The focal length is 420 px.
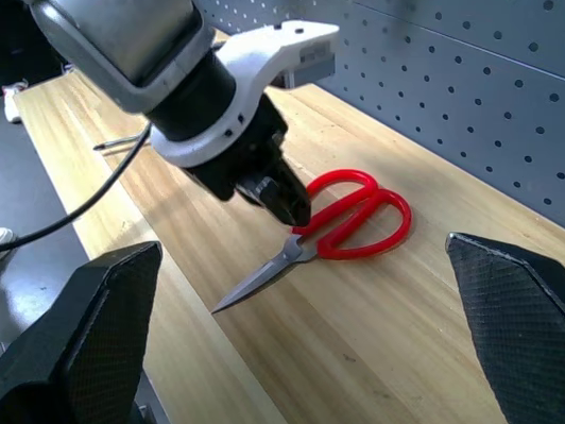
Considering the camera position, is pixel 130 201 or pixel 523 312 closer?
pixel 523 312

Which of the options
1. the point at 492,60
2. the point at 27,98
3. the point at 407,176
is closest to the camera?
the point at 492,60

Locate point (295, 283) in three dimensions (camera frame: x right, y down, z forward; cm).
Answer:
(0.9, 4.9, 29.2)

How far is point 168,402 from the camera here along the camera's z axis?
23.9 centimetres

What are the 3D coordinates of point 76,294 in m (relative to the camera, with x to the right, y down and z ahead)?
(-0.035, 0.014, 0.069)

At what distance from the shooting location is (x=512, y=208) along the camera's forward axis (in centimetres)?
32.5

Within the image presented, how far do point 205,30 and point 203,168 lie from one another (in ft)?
0.235

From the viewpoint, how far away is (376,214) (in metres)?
0.333

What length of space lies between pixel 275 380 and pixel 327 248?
0.103m

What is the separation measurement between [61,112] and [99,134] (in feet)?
0.299

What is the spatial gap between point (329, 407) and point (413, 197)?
0.598 ft

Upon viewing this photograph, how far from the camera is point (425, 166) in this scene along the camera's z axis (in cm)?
36.8

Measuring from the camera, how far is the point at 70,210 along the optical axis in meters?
0.368

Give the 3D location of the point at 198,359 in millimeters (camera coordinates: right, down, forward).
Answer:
(-52, 92, 257)

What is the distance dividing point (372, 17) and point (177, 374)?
322 mm

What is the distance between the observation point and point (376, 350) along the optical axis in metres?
0.253

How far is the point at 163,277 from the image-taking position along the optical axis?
0.304 meters

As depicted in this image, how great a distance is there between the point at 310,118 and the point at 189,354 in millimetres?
269

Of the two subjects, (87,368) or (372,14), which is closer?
(87,368)

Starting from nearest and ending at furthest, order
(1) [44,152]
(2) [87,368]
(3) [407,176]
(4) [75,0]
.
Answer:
(2) [87,368]
(4) [75,0]
(3) [407,176]
(1) [44,152]

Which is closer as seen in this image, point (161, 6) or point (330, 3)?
point (161, 6)

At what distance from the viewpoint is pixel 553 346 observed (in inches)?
2.64

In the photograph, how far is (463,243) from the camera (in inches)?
3.69
